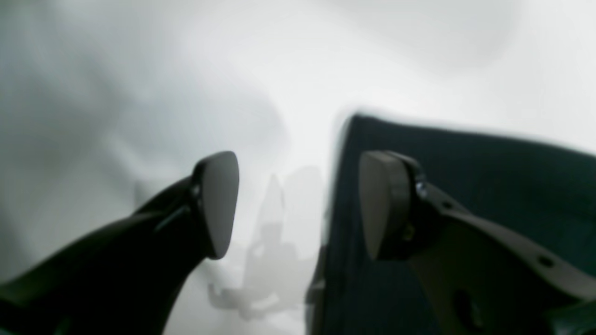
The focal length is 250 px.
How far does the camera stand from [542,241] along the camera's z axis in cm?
17.0

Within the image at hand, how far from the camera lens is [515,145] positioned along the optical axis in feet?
0.549

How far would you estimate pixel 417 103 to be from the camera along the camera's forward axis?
0.168 metres

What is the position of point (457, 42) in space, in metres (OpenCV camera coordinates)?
(0.102, -0.085, 0.166)

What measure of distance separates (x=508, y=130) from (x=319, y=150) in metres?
0.126

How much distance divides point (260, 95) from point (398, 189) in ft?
0.407

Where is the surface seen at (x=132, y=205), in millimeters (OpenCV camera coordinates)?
(-118, 25, 175)

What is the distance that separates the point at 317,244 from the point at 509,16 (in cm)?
19.9

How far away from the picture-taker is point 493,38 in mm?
166

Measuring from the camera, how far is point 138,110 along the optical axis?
0.173 meters

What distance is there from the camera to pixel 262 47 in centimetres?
16.9

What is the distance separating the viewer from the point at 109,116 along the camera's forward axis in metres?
0.174

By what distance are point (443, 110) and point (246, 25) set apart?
0.470ft

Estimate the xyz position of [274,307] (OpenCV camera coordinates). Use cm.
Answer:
(-2.0, 9.5, 17.3)

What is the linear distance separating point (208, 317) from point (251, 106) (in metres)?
0.149

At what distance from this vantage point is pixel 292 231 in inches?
6.78

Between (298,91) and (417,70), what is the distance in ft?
0.264

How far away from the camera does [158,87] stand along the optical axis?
17.2 cm
